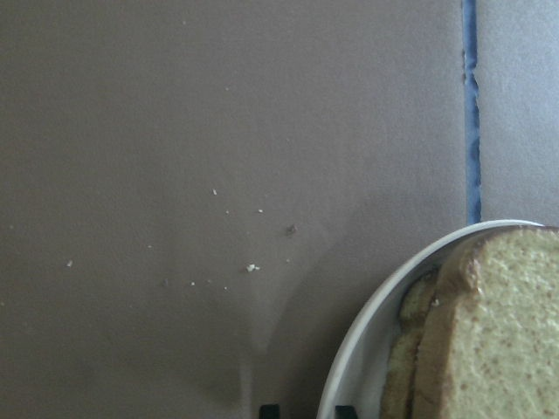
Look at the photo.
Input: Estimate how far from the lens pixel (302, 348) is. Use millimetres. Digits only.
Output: 180
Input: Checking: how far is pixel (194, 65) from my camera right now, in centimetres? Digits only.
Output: 16.7
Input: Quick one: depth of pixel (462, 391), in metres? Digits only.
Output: 0.141
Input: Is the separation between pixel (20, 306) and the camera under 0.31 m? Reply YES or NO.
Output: YES
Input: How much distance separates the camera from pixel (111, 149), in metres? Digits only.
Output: 0.154
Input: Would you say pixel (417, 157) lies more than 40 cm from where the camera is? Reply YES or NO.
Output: NO
